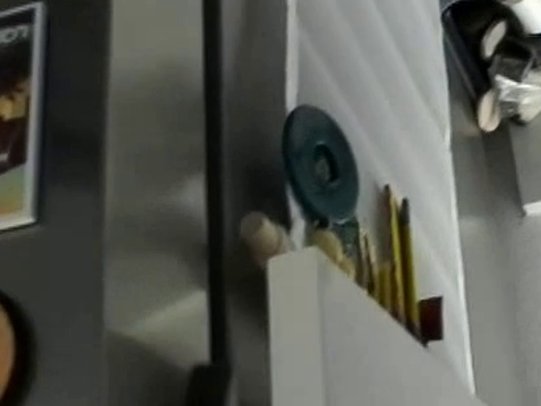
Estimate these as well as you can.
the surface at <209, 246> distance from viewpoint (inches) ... 15
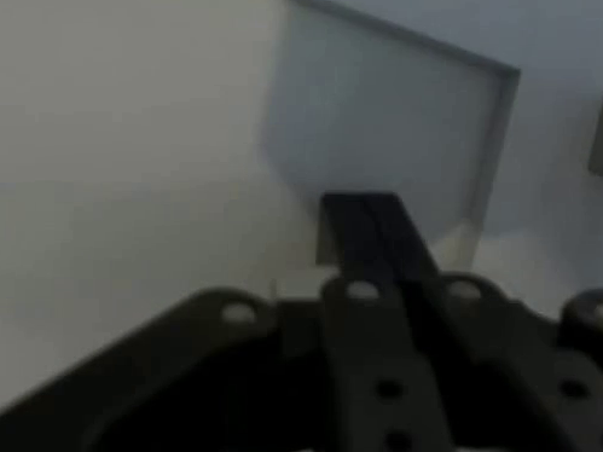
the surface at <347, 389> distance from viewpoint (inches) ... 4
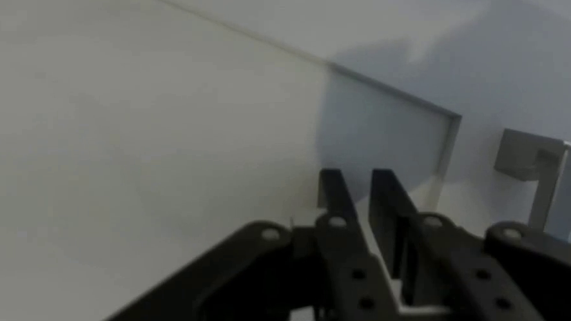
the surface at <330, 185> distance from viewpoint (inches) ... 6
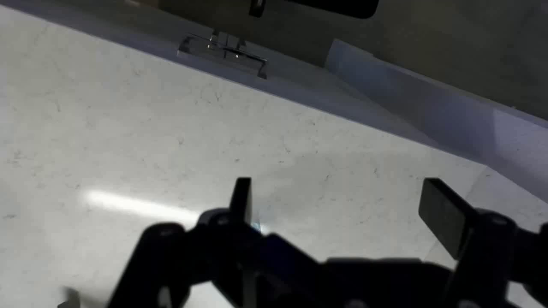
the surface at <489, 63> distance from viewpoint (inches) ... 55
